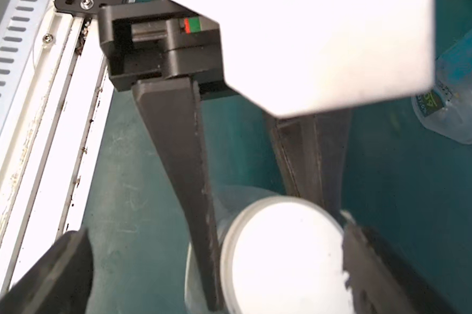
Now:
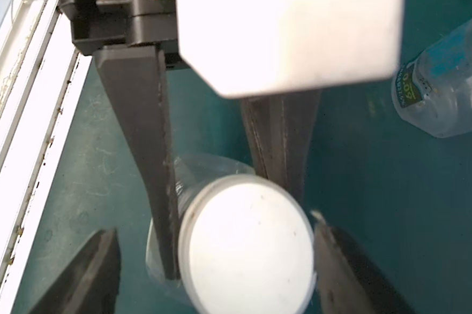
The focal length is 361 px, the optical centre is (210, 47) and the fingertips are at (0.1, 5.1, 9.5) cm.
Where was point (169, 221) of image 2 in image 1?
[209, 250]
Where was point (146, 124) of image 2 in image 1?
[184, 153]
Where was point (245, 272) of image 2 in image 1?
[286, 291]
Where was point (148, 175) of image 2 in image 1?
[188, 205]
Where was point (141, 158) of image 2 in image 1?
[180, 187]
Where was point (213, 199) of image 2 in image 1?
[249, 223]
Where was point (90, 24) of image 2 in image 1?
[124, 61]
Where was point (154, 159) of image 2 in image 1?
[192, 188]
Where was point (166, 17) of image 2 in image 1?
[200, 49]
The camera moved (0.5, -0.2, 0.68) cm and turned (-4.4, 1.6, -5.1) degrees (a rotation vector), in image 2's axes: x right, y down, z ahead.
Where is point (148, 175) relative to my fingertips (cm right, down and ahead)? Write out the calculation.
In image 1: (188, 205)
Lens distortion: small
With the camera's turn undone = (188, 205) rotated by (4.4, -1.6, 5.1) degrees = (166, 170)
Shift in x = 166 - 148 = 18 px
Pixels from centre = 166 - 210 = -44 px
Depth = (focal length × move right - pixels from centre × move ahead) / shift = (361 × 0.5 - (-44) × 0.68) / 18 = (180.5 - (-29.92)) / 18 = 210.42 / 18 = 11.7 cm
Right of the camera ≈ -2.0 cm
Down from the camera ≈ 3.9 cm
From the fingertips = (right, down, depth) - fingertips = (-2.0, 3.9, 11.7) - (0.1, 5.1, 9.5) = (-2.1, -1.2, 2.2) cm
Would the fingertips close on that exact spot? no
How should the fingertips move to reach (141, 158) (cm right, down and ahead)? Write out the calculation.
In image 1: (180, 187)
Lens distortion: small, but non-square pixels can throw off triangulation
Depth ≈ 12.4 cm
Right of the camera ≈ -2.4 cm
Down from the camera ≈ 3.6 cm
From the fingertips = (right, down, depth) - fingertips = (-2.4, 3.6, 12.4) - (0.1, 5.1, 9.5) = (-2.5, -1.5, 2.9) cm
Would the fingertips close on that exact spot? no
